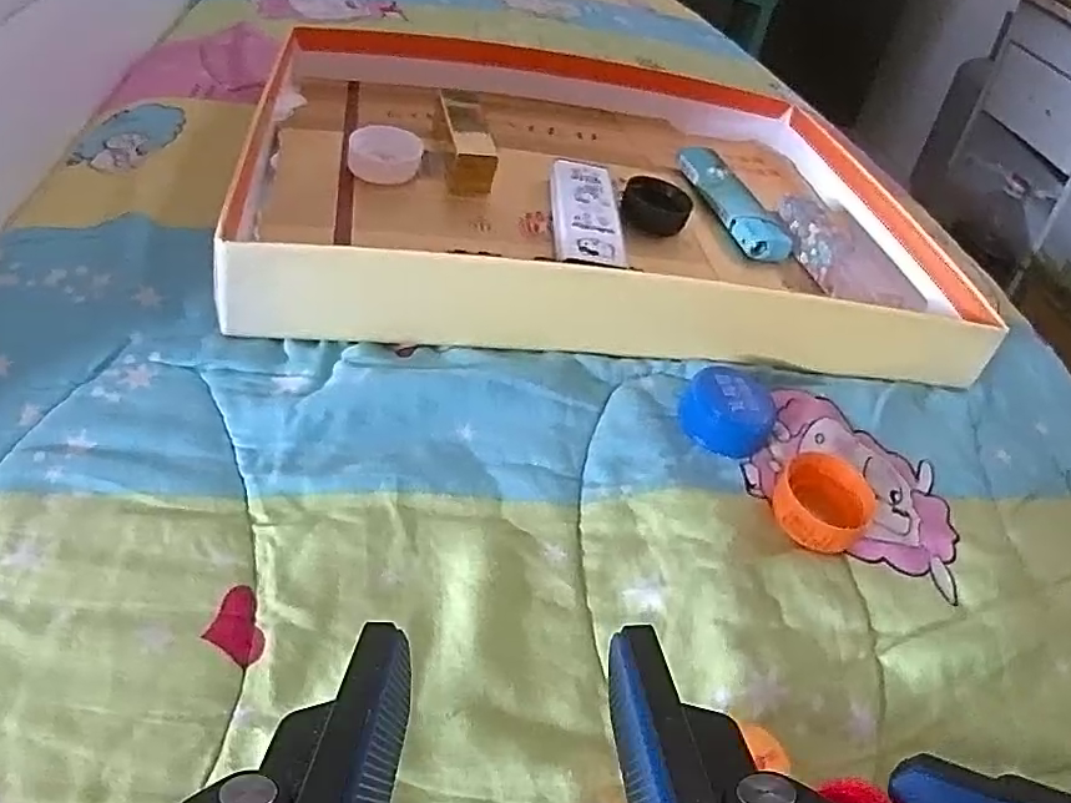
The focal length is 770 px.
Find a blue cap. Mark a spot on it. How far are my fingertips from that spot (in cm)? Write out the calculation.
Where the fingertips would meet: pixel (512, 649), depth ≈ 13.1 cm
Blue cap: pixel (726, 410), depth ≈ 22.6 cm
Forward = object depth − fingertip depth = 22.6 − 13.1 = 9.5 cm
Right of the fingertips ≈ 6.4 cm
Down from the fingertips ≈ -4.6 cm
Total distance = √(forward² + right² + down²) = √(9.5² + 6.4² + (-4.6)²) = 12.3 cm
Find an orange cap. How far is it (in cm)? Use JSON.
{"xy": [823, 500], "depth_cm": 22.1}
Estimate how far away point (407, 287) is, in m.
0.22
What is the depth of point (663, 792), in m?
0.08
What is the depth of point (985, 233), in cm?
142.5
